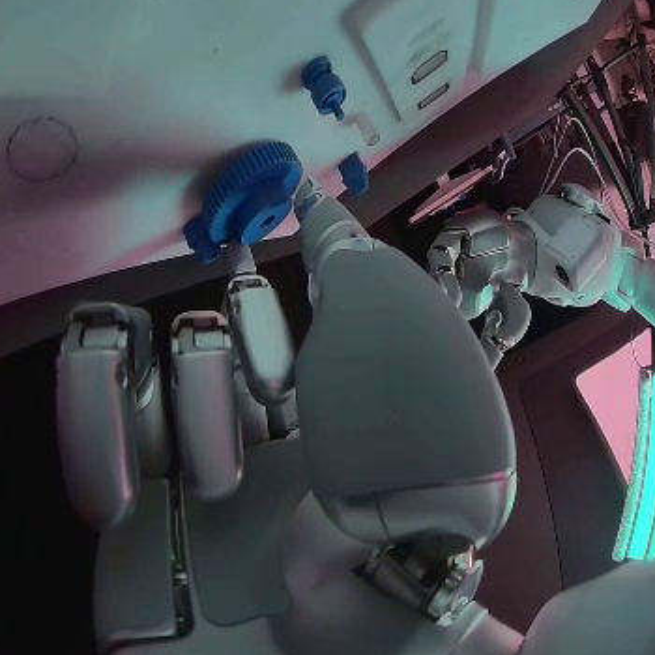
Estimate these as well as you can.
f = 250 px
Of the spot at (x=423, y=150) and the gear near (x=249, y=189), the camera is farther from the spot at (x=423, y=150).
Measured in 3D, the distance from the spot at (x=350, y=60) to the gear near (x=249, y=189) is 67 mm.
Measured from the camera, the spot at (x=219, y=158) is 97 mm away.
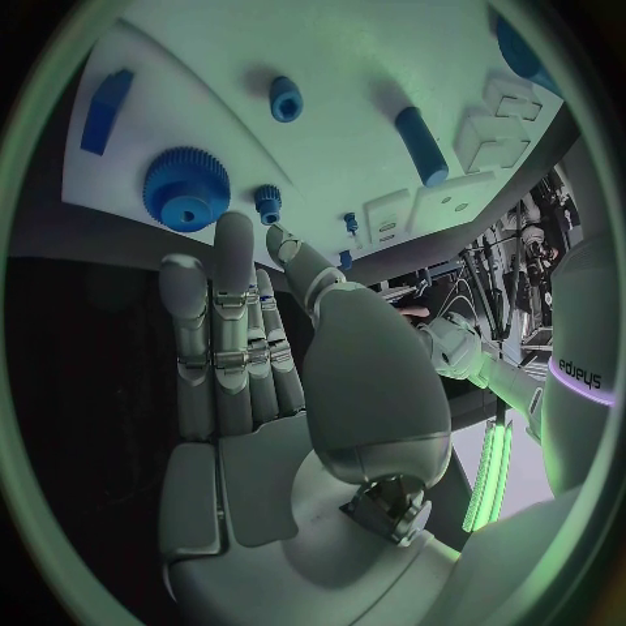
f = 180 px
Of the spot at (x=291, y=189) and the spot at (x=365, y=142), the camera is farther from the spot at (x=291, y=189).
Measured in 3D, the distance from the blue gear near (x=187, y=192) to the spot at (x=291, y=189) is 81 mm.
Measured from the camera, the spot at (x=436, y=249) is 385 mm away.
